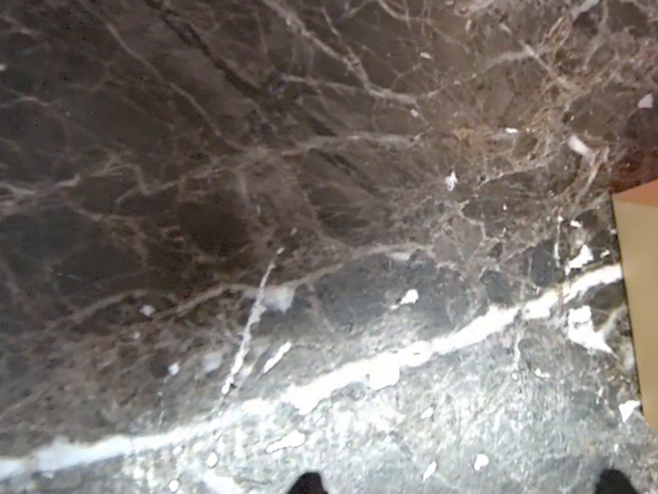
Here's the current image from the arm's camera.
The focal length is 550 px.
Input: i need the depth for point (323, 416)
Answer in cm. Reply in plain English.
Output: From the viewpoint of this photo, point (323, 416) is 15.2 cm away.
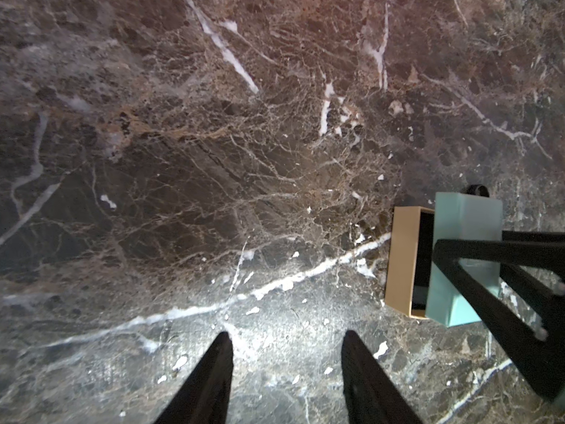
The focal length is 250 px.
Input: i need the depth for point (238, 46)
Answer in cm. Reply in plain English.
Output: From the viewpoint of this photo, point (238, 46) is 16.2 cm away.
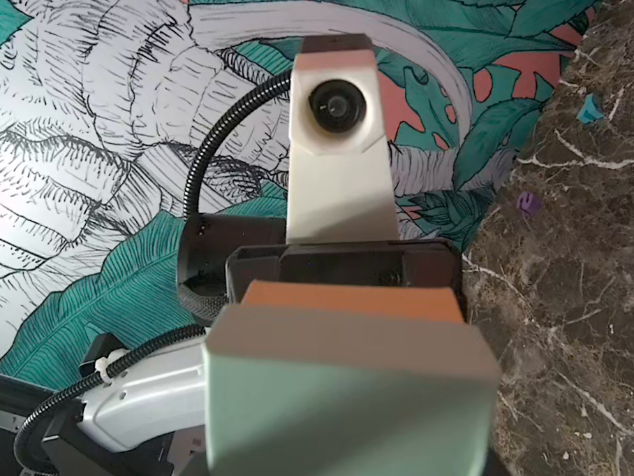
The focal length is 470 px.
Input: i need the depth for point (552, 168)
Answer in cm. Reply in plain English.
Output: From the viewpoint of this photo, point (552, 168) is 60.3 cm away.
